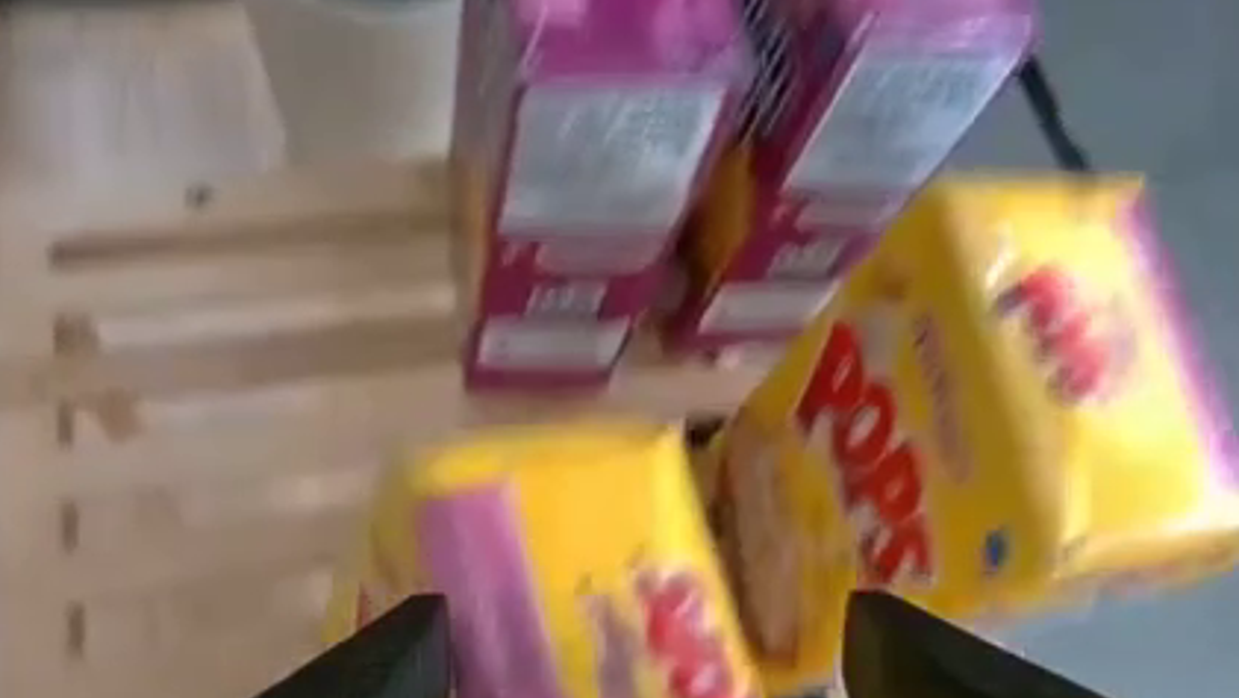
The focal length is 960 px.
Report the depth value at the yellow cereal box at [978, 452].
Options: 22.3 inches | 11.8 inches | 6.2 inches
6.2 inches
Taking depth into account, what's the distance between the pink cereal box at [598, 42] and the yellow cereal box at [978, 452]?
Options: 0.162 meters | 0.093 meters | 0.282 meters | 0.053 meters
0.093 meters
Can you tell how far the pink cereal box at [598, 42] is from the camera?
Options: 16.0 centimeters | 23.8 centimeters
16.0 centimeters
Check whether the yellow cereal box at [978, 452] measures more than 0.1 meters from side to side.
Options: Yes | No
No
